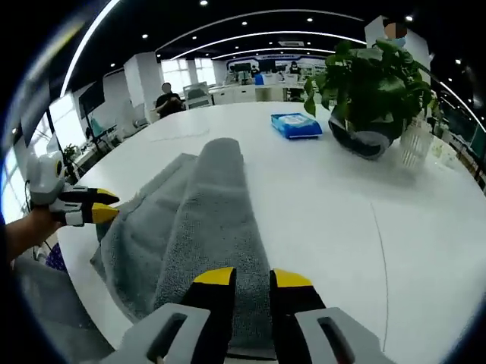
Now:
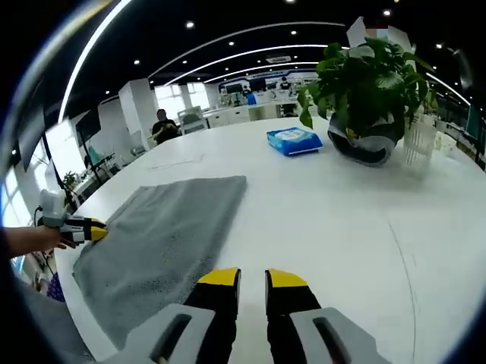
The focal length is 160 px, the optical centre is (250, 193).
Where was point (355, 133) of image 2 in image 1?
[354, 127]
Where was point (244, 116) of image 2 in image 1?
[250, 95]
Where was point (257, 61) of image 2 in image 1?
[268, 42]
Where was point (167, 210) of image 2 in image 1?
[173, 179]
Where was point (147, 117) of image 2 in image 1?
[152, 90]
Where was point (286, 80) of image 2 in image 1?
[296, 64]
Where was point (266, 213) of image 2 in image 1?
[264, 187]
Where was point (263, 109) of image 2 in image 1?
[270, 90]
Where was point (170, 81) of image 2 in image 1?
[177, 55]
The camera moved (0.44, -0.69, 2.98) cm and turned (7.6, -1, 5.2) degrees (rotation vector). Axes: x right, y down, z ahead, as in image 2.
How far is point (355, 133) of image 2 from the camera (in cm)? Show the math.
In image 1: (354, 127)
Lens distortion: too large to triangulate
Depth by eye ≈ 26.2 cm
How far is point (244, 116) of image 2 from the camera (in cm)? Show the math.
In image 1: (250, 95)
Lens distortion: too large to triangulate
Depth by eye ≈ 246.0 cm
